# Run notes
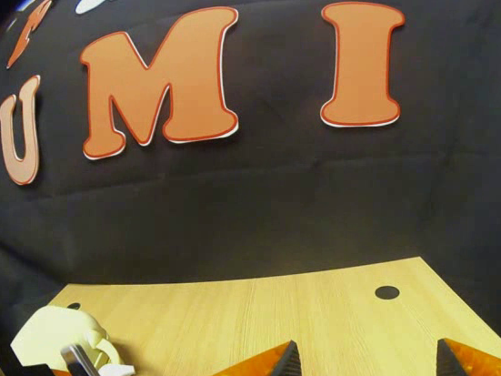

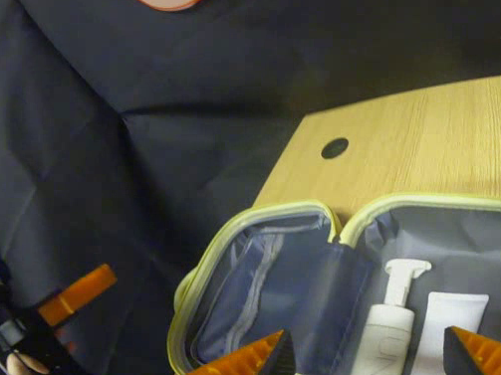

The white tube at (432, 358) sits 0.209 m from the camera.
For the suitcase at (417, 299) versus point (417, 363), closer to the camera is point (417, 363).
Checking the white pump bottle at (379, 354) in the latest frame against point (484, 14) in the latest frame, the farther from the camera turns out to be point (484, 14) in the latest frame.
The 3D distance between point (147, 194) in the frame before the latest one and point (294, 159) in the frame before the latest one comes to 0.328 m.
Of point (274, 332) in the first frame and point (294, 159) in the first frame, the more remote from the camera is point (294, 159) in the first frame.
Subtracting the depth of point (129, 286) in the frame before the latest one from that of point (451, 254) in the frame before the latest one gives -0.140 m.
